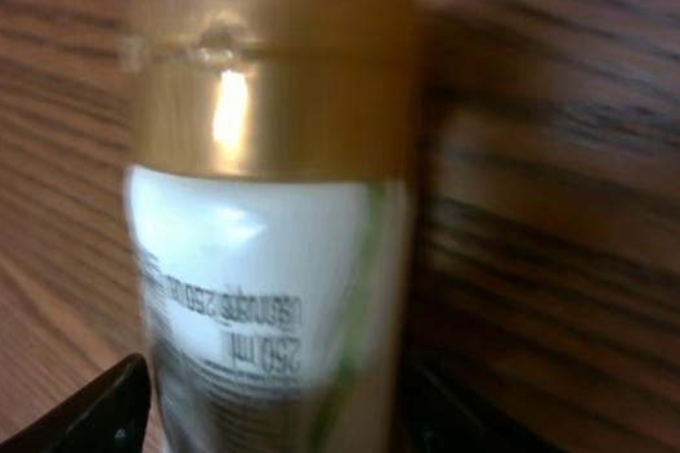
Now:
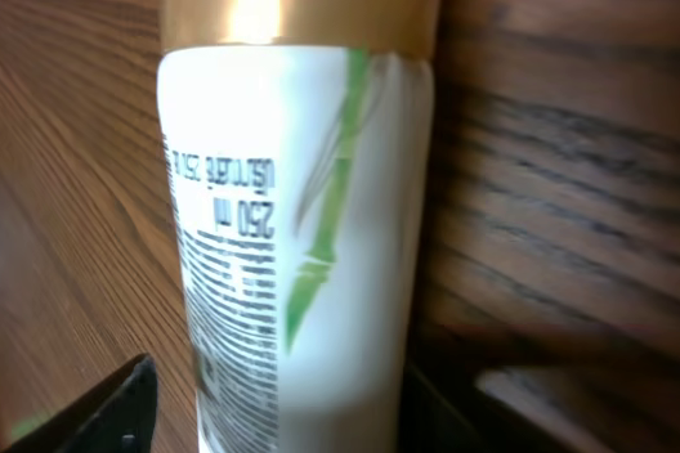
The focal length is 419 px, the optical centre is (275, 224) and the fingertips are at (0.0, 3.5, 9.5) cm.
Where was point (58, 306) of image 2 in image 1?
out of view
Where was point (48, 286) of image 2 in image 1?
out of view
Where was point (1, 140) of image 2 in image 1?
out of view
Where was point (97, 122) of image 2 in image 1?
out of view
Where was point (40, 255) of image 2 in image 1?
out of view
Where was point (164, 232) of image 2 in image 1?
[69, 304]
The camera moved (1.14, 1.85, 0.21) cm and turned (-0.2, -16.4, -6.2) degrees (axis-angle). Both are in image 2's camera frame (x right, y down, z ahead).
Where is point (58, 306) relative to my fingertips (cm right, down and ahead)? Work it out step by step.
In image 1: out of view, so can't triangulate
Depth ≈ 23.8 cm
Right of the camera = (x - centre x) * depth / focal length = (58 - 275) * 23.8 / 419 = -12.3 cm
Down from the camera = (y - centre y) * depth / focal length = (306 - 224) * 23.8 / 419 = 4.7 cm
From the fingertips = (right, down, depth) - fingertips = (-12.3, 4.7, 23.8) - (0.0, 3.5, 9.5) = (-12.3, 1.2, 14.3) cm
Would closing now pinch that exact spot? no
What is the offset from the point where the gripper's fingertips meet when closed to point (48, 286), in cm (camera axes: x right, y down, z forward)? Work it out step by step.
In image 1: out of view, so can't triangulate
Depth ≈ 24.5 cm
Right of the camera = (x - centre x) * depth / focal length = (48 - 275) * 24.5 / 419 = -13.3 cm
Down from the camera = (y - centre y) * depth / focal length = (286 - 224) * 24.5 / 419 = 3.6 cm
From the fingertips = (right, down, depth) - fingertips = (-13.3, 3.6, 24.5) - (0.0, 3.5, 9.5) = (-13.3, 0.1, 15.0) cm
Would closing now pinch that exact spot? no
